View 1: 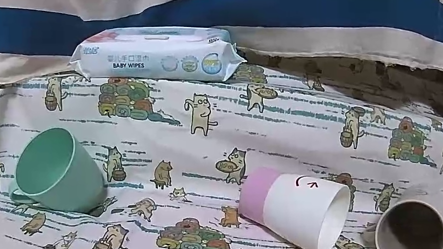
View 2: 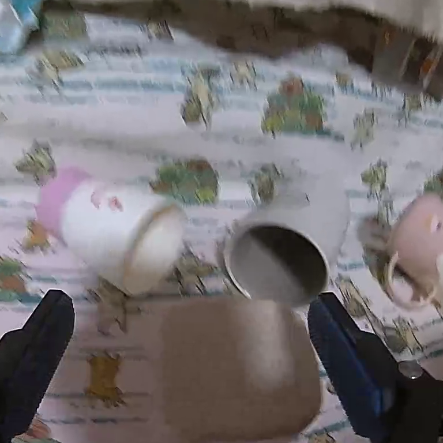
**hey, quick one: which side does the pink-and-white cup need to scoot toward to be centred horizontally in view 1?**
left

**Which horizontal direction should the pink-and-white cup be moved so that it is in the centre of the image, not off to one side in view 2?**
right

